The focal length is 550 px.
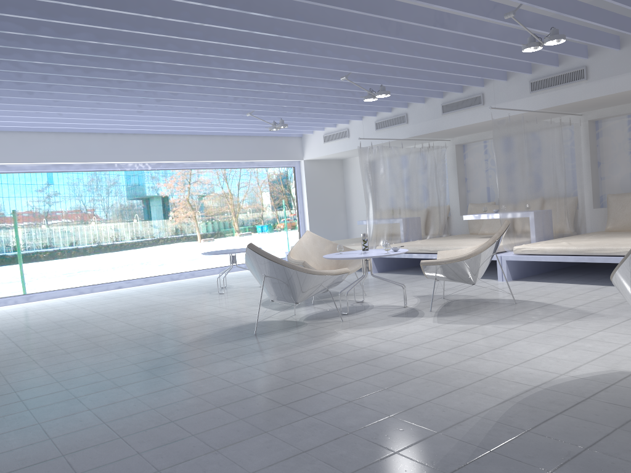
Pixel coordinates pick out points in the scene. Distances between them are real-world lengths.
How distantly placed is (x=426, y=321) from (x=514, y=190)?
270cm

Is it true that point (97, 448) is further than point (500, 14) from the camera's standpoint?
No

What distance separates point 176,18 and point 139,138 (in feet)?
16.9

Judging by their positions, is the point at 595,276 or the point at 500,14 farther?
the point at 595,276

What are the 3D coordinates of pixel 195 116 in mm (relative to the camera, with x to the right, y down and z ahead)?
(-1721, -1730, 7848)

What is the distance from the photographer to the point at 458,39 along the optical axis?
17.7ft

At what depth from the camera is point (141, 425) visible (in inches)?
105

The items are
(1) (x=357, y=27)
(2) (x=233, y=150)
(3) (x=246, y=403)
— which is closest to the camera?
(3) (x=246, y=403)

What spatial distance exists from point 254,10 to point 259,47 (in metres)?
0.84

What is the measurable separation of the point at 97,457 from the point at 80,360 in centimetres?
196

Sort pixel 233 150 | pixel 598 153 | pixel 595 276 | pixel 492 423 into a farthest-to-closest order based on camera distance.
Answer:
pixel 233 150, pixel 598 153, pixel 595 276, pixel 492 423

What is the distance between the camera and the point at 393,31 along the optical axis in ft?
15.9

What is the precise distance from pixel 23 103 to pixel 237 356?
4.33 meters

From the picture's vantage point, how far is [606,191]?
7379mm

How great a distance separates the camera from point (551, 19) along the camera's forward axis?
16.8 feet

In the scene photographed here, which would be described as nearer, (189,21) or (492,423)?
(492,423)

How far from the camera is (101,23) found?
158 inches

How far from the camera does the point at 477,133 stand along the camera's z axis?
8681 mm

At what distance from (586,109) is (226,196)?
23.5ft

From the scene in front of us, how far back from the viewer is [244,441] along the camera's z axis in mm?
2376

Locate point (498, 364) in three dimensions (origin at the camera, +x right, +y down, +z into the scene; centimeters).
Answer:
(106, 74, 316)

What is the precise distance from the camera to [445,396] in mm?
2726

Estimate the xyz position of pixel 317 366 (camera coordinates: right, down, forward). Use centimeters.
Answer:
(1, 82, 343)
